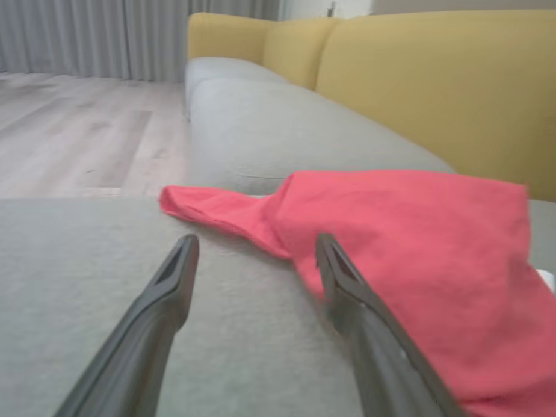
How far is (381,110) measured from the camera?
39.65 inches

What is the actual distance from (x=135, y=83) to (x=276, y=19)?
5.405 ft

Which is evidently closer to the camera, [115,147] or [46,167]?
[46,167]

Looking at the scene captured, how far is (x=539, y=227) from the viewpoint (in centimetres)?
37.9

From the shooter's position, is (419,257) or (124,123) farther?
(124,123)

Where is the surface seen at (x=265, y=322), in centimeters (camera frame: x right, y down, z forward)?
(-0.8, 7.2, 18.1)

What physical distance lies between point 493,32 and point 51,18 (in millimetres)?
3637

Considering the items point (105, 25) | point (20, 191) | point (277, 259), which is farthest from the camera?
point (105, 25)

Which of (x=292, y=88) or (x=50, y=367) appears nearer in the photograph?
(x=50, y=367)

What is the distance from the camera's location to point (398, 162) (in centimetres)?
62.0

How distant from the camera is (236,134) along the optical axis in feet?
2.09

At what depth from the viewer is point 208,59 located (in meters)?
2.10

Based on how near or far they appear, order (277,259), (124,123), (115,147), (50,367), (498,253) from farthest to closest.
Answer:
(124,123) → (115,147) → (277,259) → (498,253) → (50,367)

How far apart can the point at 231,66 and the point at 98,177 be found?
3.571 feet

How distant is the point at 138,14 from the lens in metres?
2.85

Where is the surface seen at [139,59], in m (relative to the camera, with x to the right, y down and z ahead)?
(-1.464, -1.583, 3.029)

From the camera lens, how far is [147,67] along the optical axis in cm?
308.5

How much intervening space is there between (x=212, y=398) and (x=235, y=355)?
26 millimetres

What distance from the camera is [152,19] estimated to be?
2904mm

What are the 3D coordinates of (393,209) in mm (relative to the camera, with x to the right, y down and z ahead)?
(69, 1, 184)

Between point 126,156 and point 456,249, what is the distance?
1.42 m

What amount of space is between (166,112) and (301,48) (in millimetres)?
1018

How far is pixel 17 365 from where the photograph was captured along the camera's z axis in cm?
13.5
